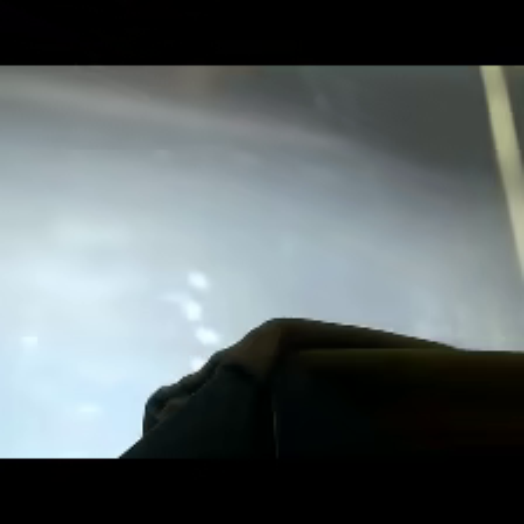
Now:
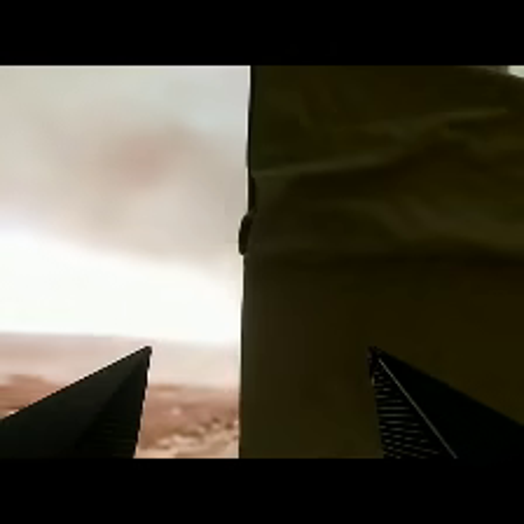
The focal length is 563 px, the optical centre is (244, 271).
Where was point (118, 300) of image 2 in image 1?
out of view
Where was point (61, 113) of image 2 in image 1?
out of view
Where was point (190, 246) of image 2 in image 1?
out of view
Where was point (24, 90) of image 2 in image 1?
out of view
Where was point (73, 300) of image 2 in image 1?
out of view
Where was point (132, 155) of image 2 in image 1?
out of view
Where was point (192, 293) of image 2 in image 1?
out of view
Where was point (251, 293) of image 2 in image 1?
out of view
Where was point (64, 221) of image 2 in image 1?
out of view
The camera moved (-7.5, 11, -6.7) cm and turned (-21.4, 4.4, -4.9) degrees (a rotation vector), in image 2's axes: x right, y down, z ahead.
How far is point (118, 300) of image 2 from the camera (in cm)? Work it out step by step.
Same point in image 1: out of view, so can't triangulate
Estimated depth ≈ 33.6 cm
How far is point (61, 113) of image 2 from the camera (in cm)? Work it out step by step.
Same point in image 1: out of view, so can't triangulate
Estimated depth ≈ 32.8 cm
